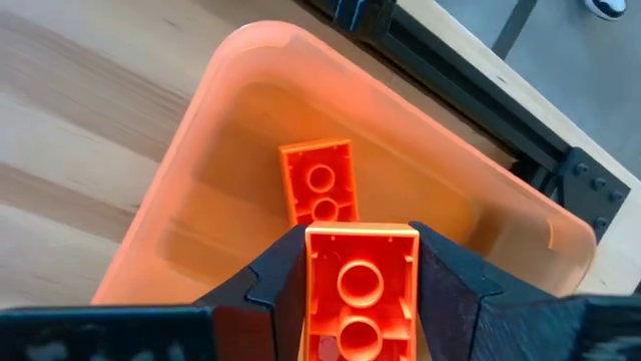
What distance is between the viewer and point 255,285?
0.065 meters

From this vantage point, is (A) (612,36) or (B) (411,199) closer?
(B) (411,199)

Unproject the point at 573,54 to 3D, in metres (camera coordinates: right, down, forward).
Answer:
(0.934, -0.475, 1.217)

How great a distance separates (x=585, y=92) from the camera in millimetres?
1273

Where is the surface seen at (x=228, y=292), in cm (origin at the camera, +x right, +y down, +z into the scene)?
(-1.9, 2.2, 6.2)

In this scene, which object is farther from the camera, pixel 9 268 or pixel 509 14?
pixel 509 14

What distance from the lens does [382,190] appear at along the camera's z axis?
18.8 centimetres

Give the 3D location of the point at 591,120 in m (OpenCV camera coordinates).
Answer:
(1.082, -0.243, 1.313)

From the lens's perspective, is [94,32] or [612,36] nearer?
[94,32]

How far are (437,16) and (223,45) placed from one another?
0.127 m

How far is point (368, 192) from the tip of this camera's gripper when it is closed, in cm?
7.9

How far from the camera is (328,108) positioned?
0.540 ft

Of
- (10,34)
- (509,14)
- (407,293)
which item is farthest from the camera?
(509,14)

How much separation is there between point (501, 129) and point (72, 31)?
211mm

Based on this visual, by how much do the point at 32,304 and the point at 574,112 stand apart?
1649 mm

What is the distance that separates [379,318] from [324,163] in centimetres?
7.8

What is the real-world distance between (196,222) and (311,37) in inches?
4.35

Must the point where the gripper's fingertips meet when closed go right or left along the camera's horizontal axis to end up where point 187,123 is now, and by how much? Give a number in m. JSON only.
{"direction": "left", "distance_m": 0.051}

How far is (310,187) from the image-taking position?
5.89 inches

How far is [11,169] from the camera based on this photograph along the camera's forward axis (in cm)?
13.8

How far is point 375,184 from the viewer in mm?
186

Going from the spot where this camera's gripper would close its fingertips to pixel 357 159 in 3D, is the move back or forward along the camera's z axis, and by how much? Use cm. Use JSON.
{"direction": "forward", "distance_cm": 7.1}

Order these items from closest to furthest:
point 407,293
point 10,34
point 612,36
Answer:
point 407,293 < point 10,34 < point 612,36

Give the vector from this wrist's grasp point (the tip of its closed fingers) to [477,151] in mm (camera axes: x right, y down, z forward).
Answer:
(45, -29, 10)

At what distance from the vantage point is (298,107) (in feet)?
0.537

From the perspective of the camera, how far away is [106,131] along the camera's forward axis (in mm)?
145

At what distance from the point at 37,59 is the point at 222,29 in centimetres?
7.5
